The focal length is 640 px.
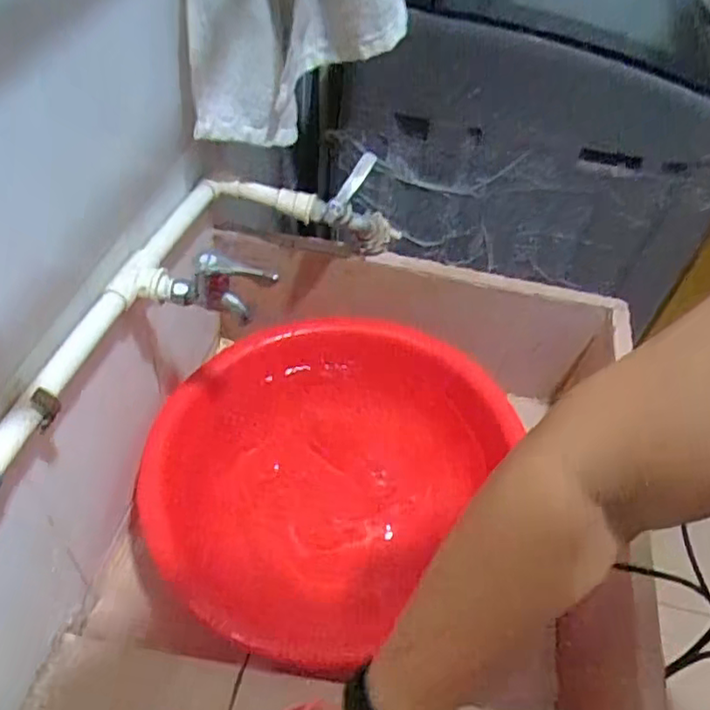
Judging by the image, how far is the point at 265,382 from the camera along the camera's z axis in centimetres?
74.7

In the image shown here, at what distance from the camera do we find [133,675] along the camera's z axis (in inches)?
21.60

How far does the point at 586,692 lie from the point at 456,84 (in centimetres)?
63.1

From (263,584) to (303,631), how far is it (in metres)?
0.064

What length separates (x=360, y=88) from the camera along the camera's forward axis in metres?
0.716

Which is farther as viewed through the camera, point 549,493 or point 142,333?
point 142,333

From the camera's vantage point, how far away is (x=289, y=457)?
2.389 ft

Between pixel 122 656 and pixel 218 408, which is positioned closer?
pixel 122 656

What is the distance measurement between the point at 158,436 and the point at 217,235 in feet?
0.858

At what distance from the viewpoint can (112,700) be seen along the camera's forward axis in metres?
0.537

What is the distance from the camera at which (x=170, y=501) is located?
63.3 centimetres

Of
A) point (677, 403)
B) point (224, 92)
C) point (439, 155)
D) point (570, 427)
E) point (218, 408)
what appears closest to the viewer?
point (677, 403)

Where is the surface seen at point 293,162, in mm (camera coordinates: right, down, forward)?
(-68, -214, 713)

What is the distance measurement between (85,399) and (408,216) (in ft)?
1.826

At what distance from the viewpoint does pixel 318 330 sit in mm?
755

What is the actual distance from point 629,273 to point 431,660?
2.603 feet

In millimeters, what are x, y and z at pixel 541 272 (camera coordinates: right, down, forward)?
(298, -132, 1021)

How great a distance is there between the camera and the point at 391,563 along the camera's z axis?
0.653 metres

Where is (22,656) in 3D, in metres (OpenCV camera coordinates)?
(-0.292, 0.264, 0.556)

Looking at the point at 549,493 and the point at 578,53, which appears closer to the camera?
the point at 549,493

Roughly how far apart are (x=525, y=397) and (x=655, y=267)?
12.92 inches

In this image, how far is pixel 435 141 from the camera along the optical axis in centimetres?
87.7

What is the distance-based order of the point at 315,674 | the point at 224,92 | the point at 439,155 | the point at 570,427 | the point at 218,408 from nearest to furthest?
the point at 570,427 < the point at 315,674 < the point at 224,92 < the point at 218,408 < the point at 439,155
